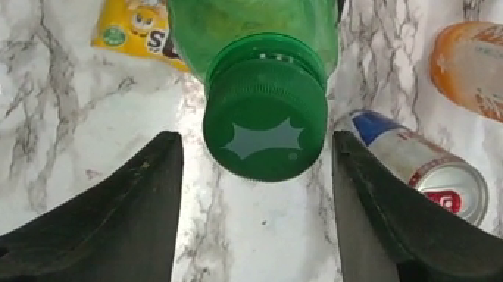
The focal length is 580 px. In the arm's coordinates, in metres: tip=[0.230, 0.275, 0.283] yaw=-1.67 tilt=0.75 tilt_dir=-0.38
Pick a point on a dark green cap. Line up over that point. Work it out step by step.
Dark green cap: at (268, 109)
Where the gripper would land: (256, 143)
Offset right in the image ≈ 0.000 m
Offset up in the image ≈ 0.013 m
Image right, in the arm's axes = (cos(yaw), sin(yaw)) = (cos(-1.67), sin(-1.67)) = (-0.099, -0.995)
Image up, in the arm's axes = (-sin(yaw), cos(yaw)) = (0.995, -0.099)
Move = offset right × image right + offset up × image up = 0.000 × (-0.099, -0.995) + 0.013 × (0.995, -0.099) = (0.013, -0.001) m
Target = tip + move = (0.230, 0.275) + (0.013, -0.001) = (0.243, 0.274) m
Length of the move = √(0.013² + (-0.001)²) = 0.013 m
Lined up to begin with (within 0.02 m)? 0.013 < 0.02, so yes
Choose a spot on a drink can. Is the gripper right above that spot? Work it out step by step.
Drink can: at (439, 174)
Where the gripper would land: (256, 143)
Offset right in the image ≈ 0.135 m
Offset up in the image ≈ -0.067 m
Image right, in the arm's axes = (cos(yaw), sin(yaw)) = (cos(-1.67), sin(-1.67)) = (-0.099, -0.995)
Image up, in the arm's axes = (-sin(yaw), cos(yaw)) = (0.995, -0.099)
Move = offset right × image right + offset up × image up = 0.135 × (-0.099, -0.995) + (-0.067) × (0.995, -0.099) = (-0.080, -0.128) m
Target = tip + move = (0.230, 0.275) + (-0.080, -0.128) = (0.150, 0.147) m
Length of the move = √((-0.080)² + (-0.128)²) = 0.151 m
Lined up (within 0.02 m)? 0.151 ≥ 0.02, so no
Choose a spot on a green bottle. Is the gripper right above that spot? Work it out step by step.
Green bottle: at (255, 34)
Where the gripper would land: (256, 143)
Offset right in the image ≈ 0.000 m
Offset up in the image ≈ 0.028 m
Image right, in the arm's axes = (cos(yaw), sin(yaw)) = (cos(-1.67), sin(-1.67)) = (-0.099, -0.995)
Image up, in the arm's axes = (-sin(yaw), cos(yaw)) = (0.995, -0.099)
Move = offset right × image right + offset up × image up = 0.000 × (-0.099, -0.995) + 0.028 × (0.995, -0.099) = (0.028, -0.003) m
Target = tip + move = (0.230, 0.275) + (0.028, -0.003) = (0.258, 0.272) m
Length of the move = √(0.028² + (-0.003)²) = 0.028 m
Lined up (within 0.02 m)? 0.028 ≥ 0.02, so no
